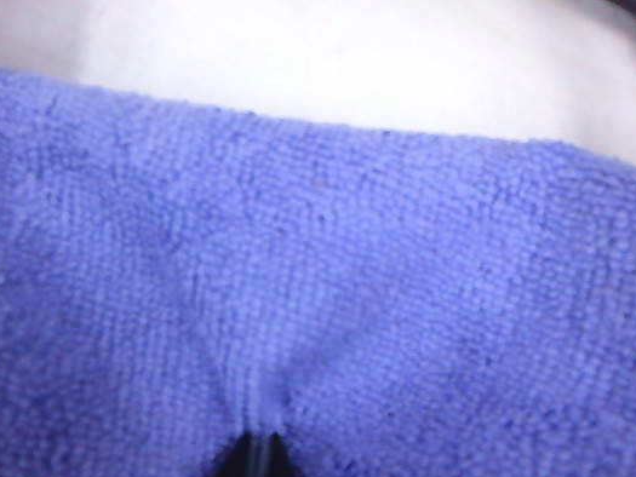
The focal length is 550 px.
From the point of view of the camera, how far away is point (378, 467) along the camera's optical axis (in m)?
0.10

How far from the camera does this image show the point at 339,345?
0.11 metres

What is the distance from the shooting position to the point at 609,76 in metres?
0.12

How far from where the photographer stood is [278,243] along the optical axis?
0.11m

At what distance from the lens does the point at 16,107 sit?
0.11 meters

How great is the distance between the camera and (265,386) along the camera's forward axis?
10.5 cm

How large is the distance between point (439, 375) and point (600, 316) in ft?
0.11

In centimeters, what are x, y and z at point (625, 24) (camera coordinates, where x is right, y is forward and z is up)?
(7.2, 12.9, 5.0)

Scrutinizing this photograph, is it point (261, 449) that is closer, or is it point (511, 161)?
point (261, 449)

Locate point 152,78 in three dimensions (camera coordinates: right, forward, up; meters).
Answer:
(-0.034, 0.113, 0.033)

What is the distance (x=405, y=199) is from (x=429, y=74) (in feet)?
0.10

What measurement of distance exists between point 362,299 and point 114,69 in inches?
2.71

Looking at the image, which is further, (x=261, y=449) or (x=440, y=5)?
(x=440, y=5)

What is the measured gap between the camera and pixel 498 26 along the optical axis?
0.12m

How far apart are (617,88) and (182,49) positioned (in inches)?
3.80

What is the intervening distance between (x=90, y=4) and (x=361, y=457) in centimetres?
10.6

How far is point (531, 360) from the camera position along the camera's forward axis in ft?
0.35

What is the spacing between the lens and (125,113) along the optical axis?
0.358ft

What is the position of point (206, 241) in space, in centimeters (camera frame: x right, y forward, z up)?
(-2.2, 10.8, -0.1)

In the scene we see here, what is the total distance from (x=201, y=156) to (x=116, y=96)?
0.02 m

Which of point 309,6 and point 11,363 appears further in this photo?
point 309,6
